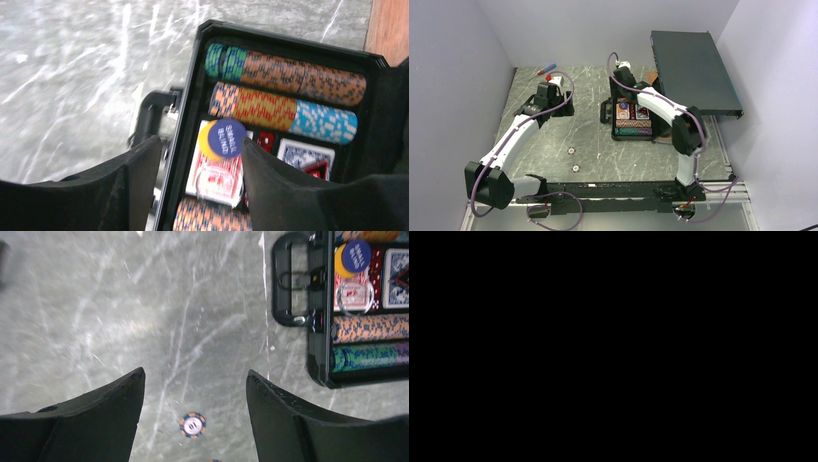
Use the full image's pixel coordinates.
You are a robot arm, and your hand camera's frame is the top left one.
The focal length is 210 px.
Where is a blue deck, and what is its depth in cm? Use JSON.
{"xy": [304, 153], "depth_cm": 25.3}
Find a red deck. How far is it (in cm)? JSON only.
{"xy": [206, 165], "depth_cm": 25.6}
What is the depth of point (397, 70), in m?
0.216
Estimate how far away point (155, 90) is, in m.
0.269
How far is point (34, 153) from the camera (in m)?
0.298
